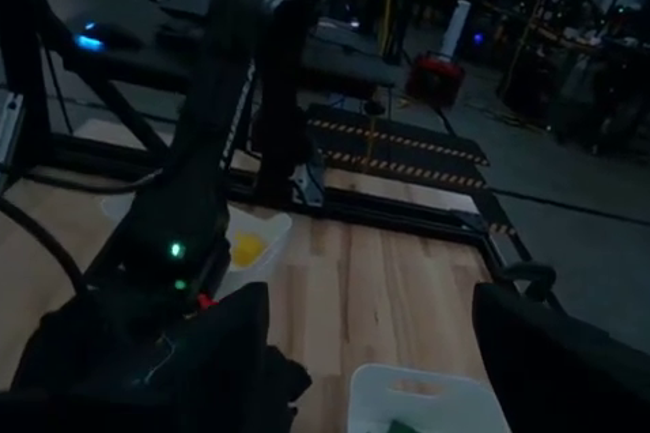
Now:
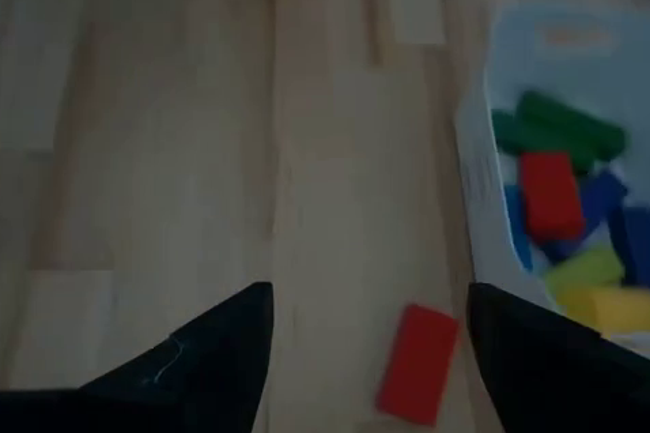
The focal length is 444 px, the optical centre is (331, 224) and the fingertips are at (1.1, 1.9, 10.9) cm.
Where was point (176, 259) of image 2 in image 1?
out of view
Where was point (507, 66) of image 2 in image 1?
[374, 399]
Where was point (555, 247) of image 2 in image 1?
out of view
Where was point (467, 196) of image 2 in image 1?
out of view
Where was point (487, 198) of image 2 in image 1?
out of view
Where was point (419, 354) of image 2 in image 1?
out of view
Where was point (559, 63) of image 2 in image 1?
[412, 401]
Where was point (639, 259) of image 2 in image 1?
out of view
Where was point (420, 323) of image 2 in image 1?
out of view
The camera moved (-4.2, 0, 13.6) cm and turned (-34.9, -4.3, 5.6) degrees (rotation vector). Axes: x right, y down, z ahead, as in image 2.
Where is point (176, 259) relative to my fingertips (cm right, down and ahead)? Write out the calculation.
Match in image 1: out of view, so can't triangulate
Depth by eye: about 26.3 cm
Right of the camera = (x - centre x) * depth / focal length = (176 - 331) * 26.3 / 444 = -9.2 cm
Down from the camera = (y - centre y) * depth / focal length = (259 - 224) * 26.3 / 444 = 2.1 cm
From the fingertips = (right, down, depth) - fingertips = (-9.2, 2.1, 26.3) - (1.1, 1.9, 10.9) = (-10.3, 0.2, 15.4) cm
Would the fingertips close on that exact spot? no
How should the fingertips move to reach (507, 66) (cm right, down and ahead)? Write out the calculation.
Match in image 1: (374, 399)
Lens distortion: small
Corrected for the turn = (374, 399) rotated by (34.9, 4.3, -5.6) degrees = (410, 112)
Shift in x = 410 - 507 = -97 px
Pixels from centre = 410 - 331 = 79 px
Depth = (focal length * move right - pixels from centre * move ahead) / shift = (444 * (-4.2) - 79 * 13.6) / (-97) = (-1864.8 - 1074.4) / (-97) = -2939.2 / (-97) = 30.3 cm
Right of the camera: about 12.1 cm
Down from the camera: about -10.9 cm
From the fingertips = (right, down, depth) - fingertips = (12.1, -10.9, 30.3) - (1.1, 1.9, 10.9) = (11.0, -12.8, 19.4) cm
Would the fingertips close on that exact spot? no
